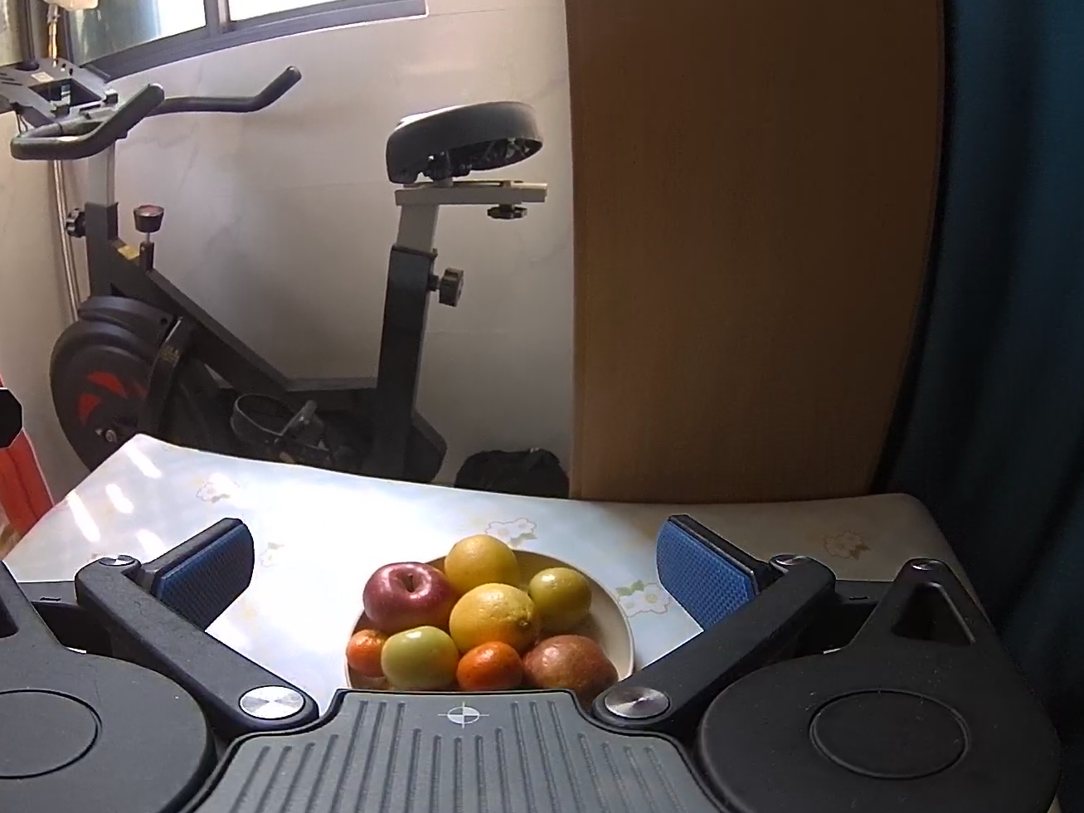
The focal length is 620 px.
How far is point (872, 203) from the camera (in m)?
0.40
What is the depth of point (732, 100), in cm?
39.6
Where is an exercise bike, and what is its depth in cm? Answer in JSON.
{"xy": [405, 328], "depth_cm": 90.7}
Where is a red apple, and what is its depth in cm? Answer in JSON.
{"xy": [403, 594], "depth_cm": 39.9}
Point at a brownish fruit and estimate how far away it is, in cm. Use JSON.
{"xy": [569, 664], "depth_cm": 33.3}
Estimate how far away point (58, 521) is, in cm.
56.3
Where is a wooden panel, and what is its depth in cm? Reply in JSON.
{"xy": [733, 169], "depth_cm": 42.1}
